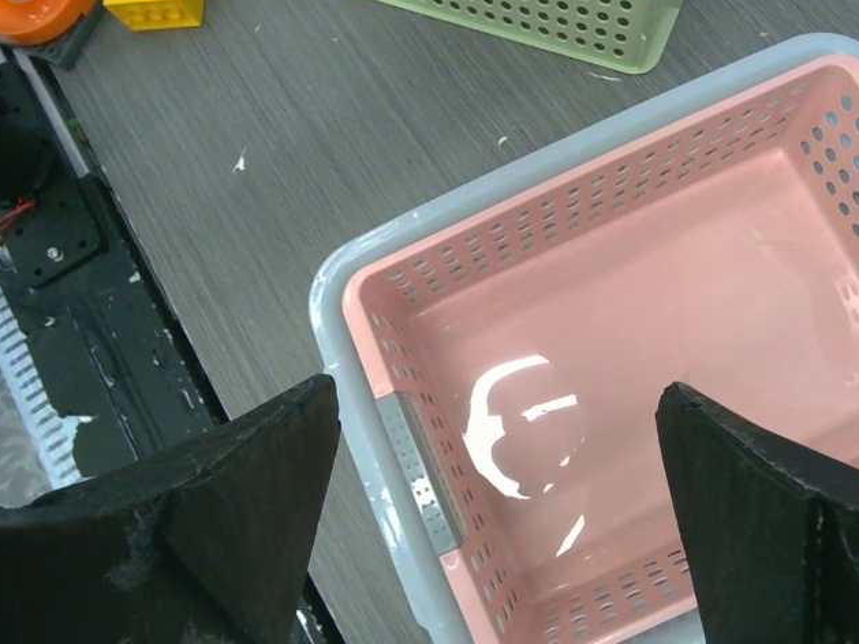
Prompt: By how much, and which way, is the green basket at pixel (605, 26) off to the side of the gripper, in cm?
Response: 7.3 cm to the right

Prompt: Is the pink basket at pixel (705, 262) right of the gripper or left of it?
Response: right

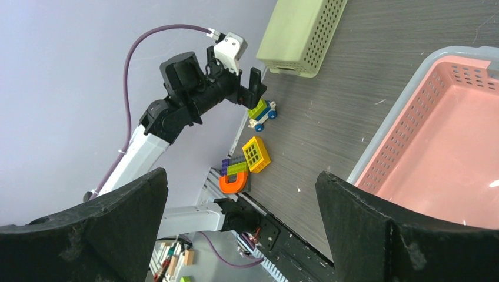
Prompt: By how much, and which way, is the pink basket at pixel (430, 170) off to the side of the gripper, in cm?
Response: 32.6 cm to the right

